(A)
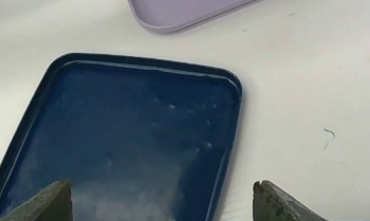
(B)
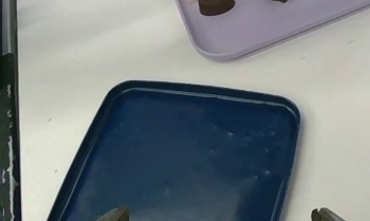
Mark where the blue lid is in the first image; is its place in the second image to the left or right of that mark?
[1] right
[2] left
1

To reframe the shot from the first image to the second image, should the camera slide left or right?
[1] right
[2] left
2

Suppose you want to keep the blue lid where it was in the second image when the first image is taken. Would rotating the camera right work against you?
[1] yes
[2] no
1

